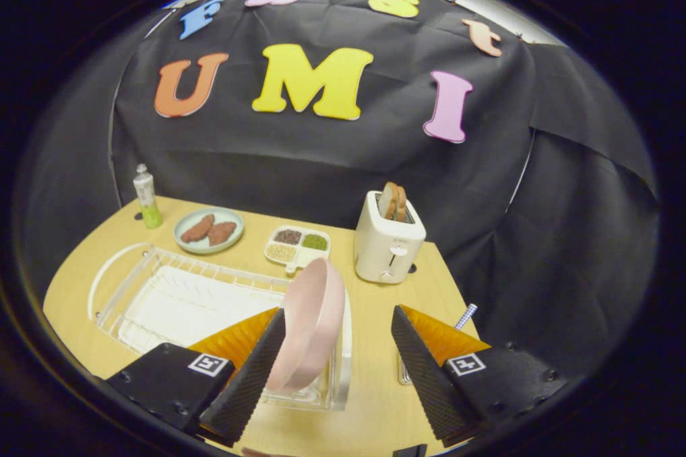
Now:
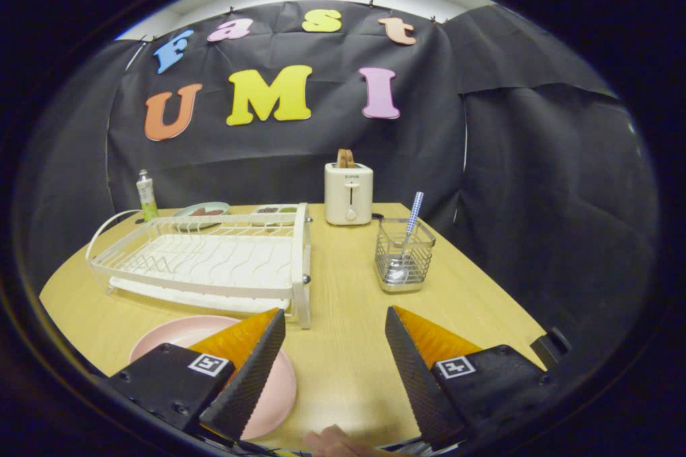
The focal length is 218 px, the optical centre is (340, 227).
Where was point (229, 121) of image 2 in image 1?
[255, 105]
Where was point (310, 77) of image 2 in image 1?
[369, 68]
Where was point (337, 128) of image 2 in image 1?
[387, 140]
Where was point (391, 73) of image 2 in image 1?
[468, 85]
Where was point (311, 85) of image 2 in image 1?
[368, 77]
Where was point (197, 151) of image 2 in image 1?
[211, 137]
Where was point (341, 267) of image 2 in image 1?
[364, 349]
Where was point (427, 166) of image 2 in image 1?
[471, 202]
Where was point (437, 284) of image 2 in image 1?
hidden
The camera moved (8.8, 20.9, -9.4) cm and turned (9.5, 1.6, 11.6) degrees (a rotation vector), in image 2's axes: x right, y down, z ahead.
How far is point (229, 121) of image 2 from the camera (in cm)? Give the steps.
Match in image 1: (255, 105)
Lens distortion: too large to triangulate
Estimated depth ≈ 68.0 cm
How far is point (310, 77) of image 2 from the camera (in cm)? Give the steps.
Match in image 1: (369, 68)
Lens distortion: too large to triangulate
Estimated depth ≈ 66.0 cm
